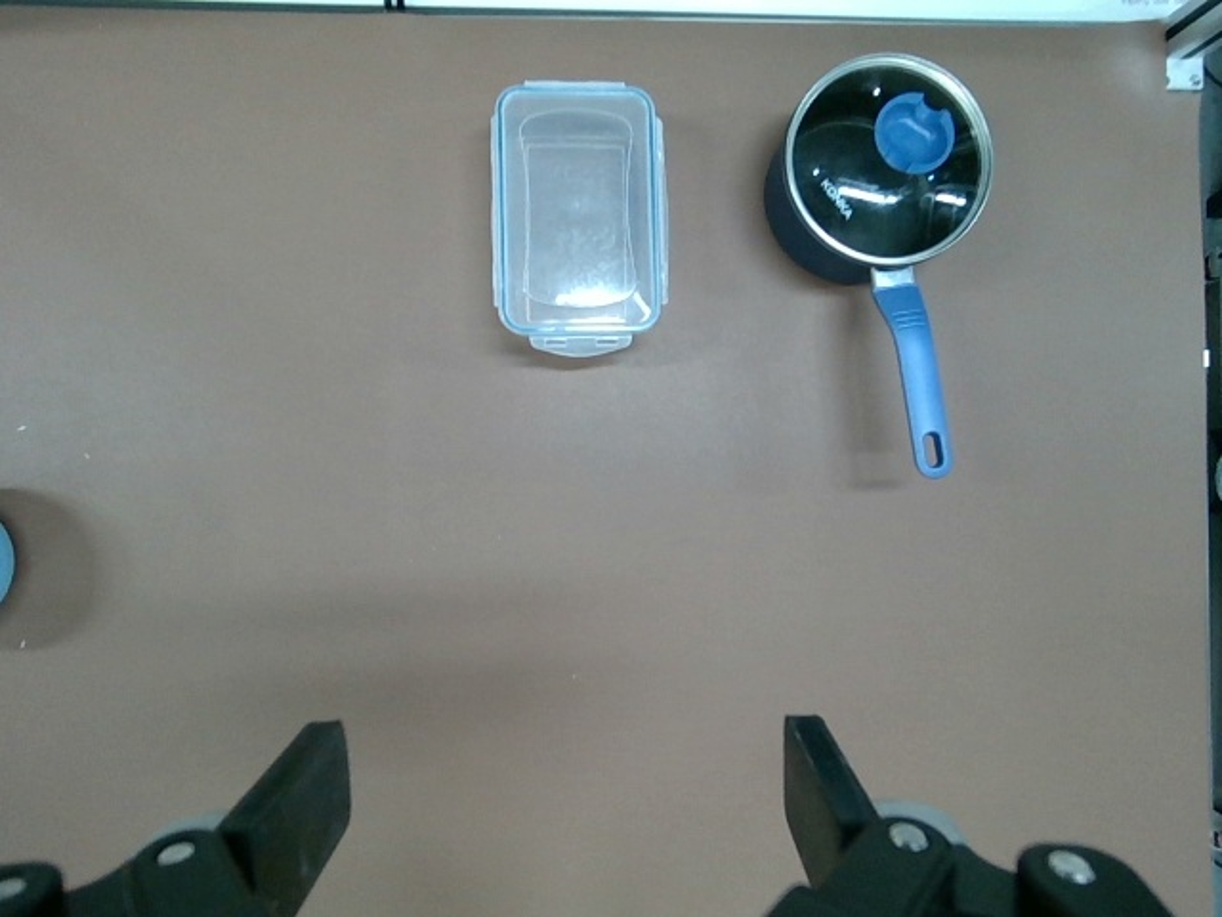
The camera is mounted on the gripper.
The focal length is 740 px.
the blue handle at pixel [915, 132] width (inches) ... 2.5
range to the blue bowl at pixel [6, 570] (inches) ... 24.1
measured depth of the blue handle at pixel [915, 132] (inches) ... 23.4
